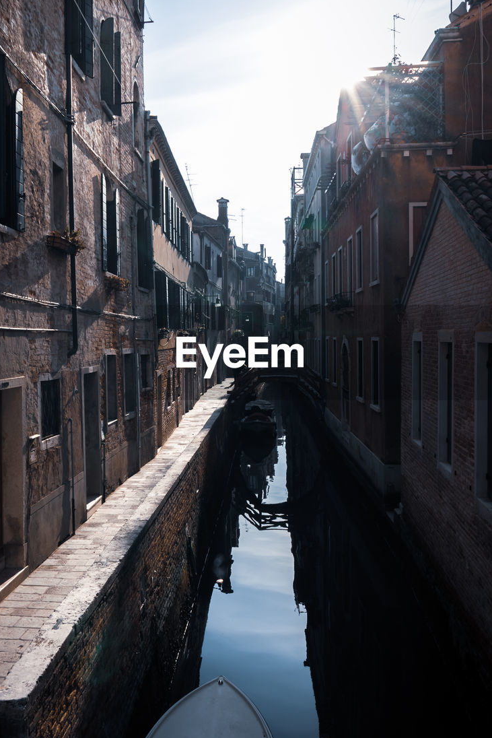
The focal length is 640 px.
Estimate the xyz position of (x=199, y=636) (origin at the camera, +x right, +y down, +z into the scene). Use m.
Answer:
(-0.71, 4.08, 9.81)

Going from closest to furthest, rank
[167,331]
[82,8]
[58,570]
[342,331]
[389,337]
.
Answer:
[58,570] < [82,8] < [389,337] < [167,331] < [342,331]

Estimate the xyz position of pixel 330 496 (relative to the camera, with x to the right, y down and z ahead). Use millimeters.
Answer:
(2246, 3380, 17062)

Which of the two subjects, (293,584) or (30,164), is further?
(293,584)

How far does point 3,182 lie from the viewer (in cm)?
588

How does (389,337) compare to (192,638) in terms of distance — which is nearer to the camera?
(192,638)

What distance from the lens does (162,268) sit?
52.6ft

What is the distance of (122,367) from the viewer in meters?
11.6

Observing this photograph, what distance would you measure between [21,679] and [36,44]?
6578mm

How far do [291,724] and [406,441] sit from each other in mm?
4761

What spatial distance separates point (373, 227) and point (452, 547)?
26.3 feet

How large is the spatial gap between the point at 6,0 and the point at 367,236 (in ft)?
31.9

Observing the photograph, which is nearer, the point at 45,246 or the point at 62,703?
the point at 62,703

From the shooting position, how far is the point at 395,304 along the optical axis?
10860 mm

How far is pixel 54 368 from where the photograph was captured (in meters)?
7.83

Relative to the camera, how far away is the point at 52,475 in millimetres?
7685

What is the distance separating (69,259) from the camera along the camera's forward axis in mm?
8486

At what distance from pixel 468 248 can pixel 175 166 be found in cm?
1256

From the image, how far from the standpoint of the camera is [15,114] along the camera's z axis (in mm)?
6328

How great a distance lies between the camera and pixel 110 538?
7.66 meters

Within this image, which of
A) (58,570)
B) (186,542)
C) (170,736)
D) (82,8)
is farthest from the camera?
(186,542)

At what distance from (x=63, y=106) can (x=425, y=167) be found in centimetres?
739

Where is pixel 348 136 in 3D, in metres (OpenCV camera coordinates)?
(3.17, -7.22, 19.66)
